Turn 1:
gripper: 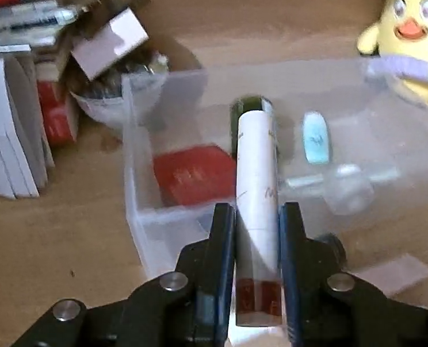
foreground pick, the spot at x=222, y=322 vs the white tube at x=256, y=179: spot at x=222, y=322
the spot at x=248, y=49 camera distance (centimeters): 42.9
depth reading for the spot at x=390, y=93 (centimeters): 31.6
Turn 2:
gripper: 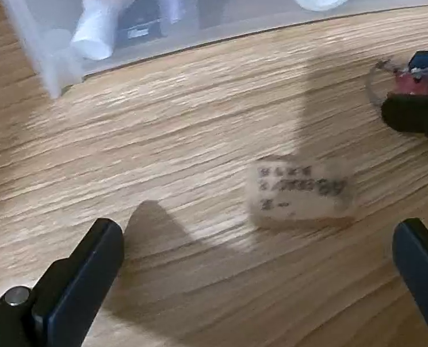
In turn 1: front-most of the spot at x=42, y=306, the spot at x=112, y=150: spot at x=42, y=306
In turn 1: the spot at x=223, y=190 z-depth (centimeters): 23.7
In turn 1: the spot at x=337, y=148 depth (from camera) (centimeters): 34.2
